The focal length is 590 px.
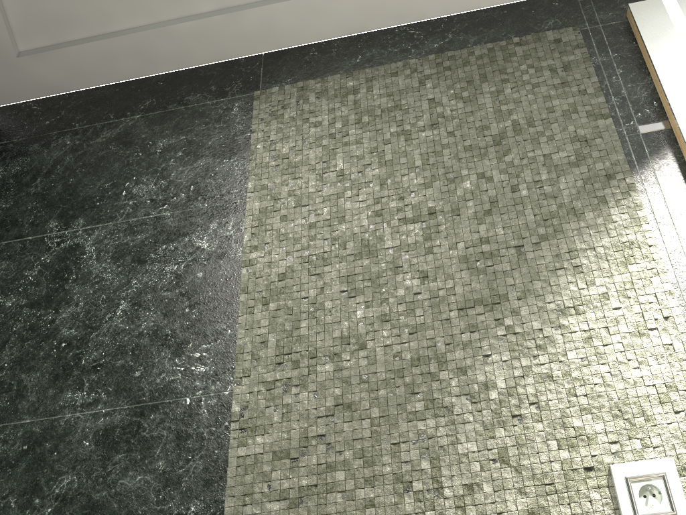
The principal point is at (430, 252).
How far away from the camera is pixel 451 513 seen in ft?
3.83

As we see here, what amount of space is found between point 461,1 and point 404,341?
1151 mm

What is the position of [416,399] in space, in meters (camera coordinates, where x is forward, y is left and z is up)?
(1.30, 0.03, -0.33)

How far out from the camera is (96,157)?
1.86m

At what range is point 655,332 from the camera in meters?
1.28

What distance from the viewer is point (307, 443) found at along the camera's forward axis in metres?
1.29

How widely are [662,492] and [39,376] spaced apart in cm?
149

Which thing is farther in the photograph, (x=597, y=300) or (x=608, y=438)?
(x=597, y=300)

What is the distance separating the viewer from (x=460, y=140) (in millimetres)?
1645

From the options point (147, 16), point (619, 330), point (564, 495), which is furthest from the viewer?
point (147, 16)

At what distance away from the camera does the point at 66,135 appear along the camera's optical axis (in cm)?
194

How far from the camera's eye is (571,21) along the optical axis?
1.81m

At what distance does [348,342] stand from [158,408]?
48cm

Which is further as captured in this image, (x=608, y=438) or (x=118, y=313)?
(x=118, y=313)

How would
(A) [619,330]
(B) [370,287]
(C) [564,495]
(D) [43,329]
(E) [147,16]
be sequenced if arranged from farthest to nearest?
(E) [147,16] → (D) [43,329] → (B) [370,287] → (A) [619,330] → (C) [564,495]

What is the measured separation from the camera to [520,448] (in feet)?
3.97

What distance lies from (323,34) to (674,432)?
1574mm

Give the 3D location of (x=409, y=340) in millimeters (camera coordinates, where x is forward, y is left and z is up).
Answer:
(1370, 50, -205)

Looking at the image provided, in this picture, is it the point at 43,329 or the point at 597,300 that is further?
the point at 43,329

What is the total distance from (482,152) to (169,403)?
102cm

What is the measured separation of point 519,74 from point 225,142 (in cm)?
92

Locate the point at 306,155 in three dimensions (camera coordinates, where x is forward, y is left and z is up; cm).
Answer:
(172, 36, 28)

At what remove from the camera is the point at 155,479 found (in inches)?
51.4
